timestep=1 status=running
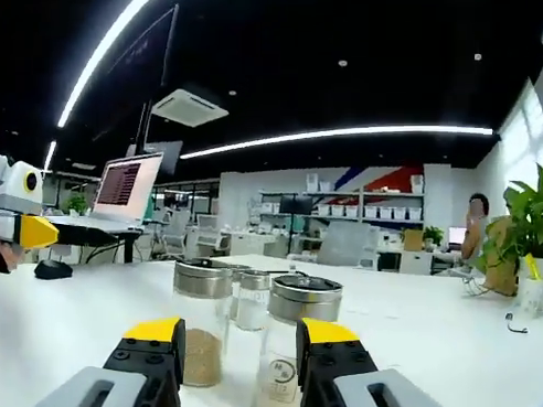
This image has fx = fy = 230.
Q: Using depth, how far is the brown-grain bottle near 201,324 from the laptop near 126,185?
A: roughly 69cm
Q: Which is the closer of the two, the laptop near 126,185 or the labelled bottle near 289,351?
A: the labelled bottle
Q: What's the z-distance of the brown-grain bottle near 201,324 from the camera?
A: roughly 17cm
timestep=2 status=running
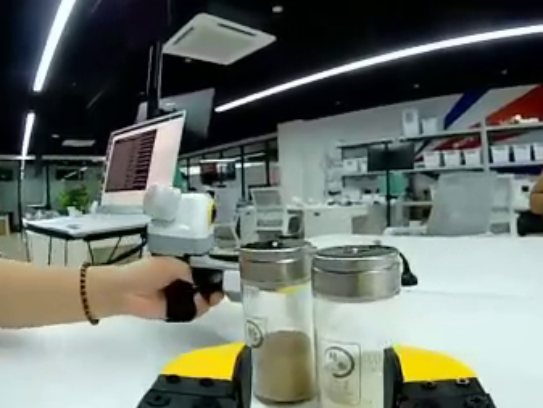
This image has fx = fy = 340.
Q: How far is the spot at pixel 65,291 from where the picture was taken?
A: roughly 29cm
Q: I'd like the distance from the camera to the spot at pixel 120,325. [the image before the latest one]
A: roughly 24cm
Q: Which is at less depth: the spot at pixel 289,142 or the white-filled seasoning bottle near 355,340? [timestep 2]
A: the white-filled seasoning bottle near 355,340
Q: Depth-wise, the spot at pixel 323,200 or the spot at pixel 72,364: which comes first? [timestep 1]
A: the spot at pixel 72,364
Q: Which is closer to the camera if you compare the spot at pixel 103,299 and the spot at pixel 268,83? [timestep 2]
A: the spot at pixel 103,299
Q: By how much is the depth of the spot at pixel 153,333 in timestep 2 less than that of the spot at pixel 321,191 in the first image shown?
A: 521cm
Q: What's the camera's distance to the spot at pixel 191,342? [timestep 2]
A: roughly 36cm
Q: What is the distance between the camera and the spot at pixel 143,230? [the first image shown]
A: roughly 58cm
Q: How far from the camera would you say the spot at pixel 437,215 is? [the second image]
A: roughly 186cm
